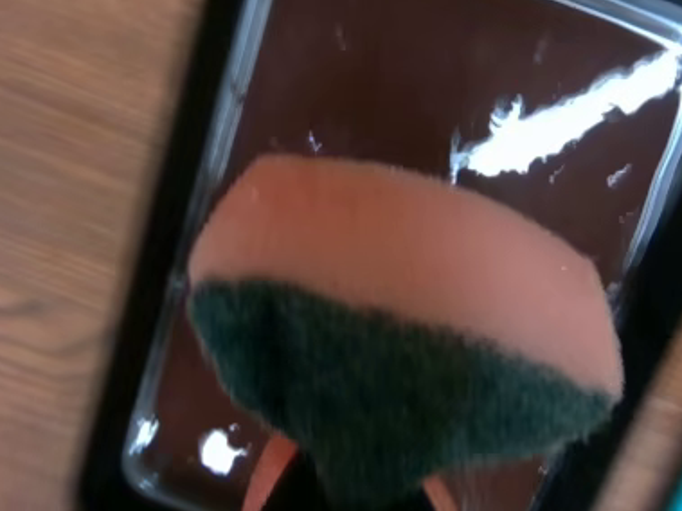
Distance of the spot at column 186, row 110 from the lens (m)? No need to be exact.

0.24 m

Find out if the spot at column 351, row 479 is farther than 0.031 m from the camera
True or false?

True

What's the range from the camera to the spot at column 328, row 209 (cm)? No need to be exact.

7 cm

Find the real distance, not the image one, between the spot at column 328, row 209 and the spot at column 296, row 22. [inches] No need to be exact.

7 in

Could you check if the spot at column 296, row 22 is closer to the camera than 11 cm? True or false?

False

